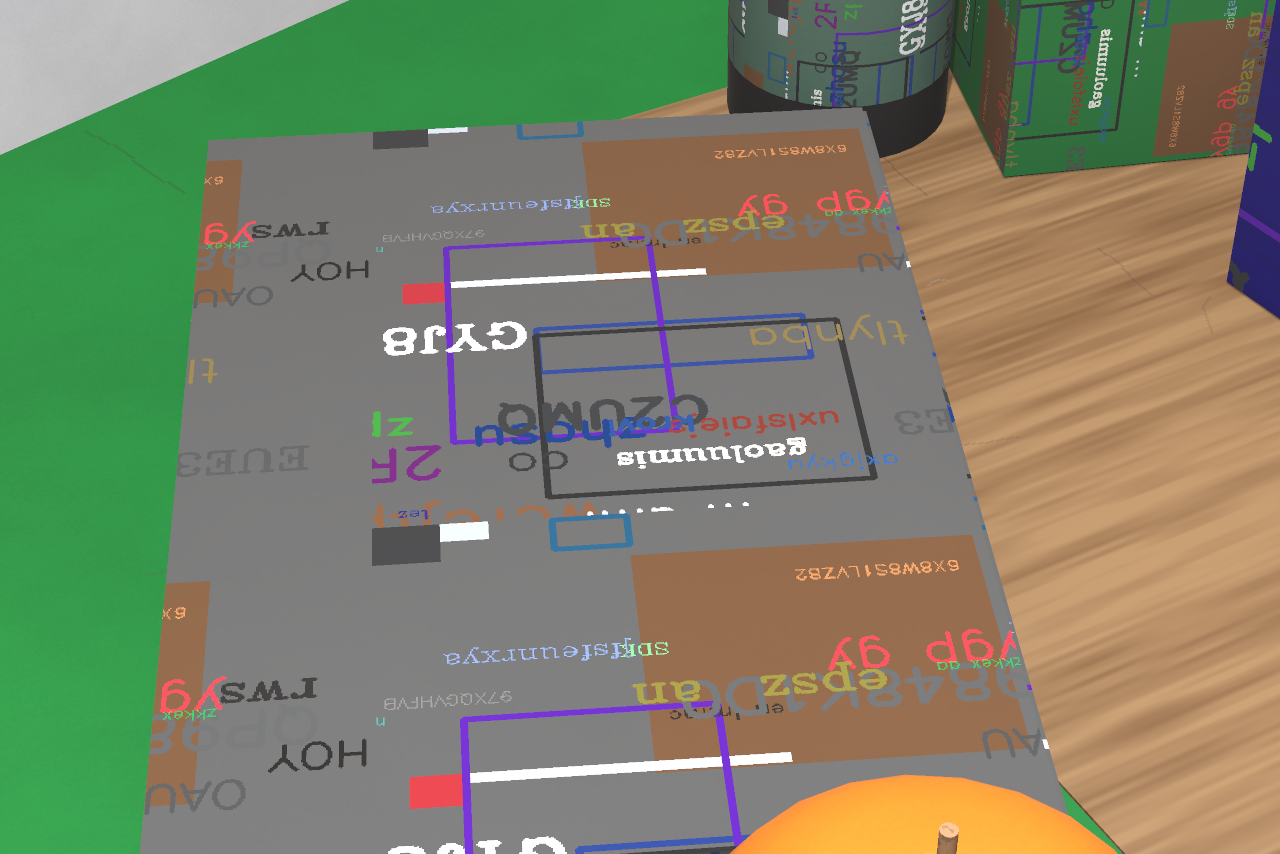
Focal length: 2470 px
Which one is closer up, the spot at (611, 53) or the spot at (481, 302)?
The spot at (481, 302)
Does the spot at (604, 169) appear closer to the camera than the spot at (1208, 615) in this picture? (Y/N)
N
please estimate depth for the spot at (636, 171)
21.1 inches
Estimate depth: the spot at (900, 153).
22.8 inches
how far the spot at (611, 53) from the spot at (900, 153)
3.3 inches
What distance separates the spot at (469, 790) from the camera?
15.6 inches
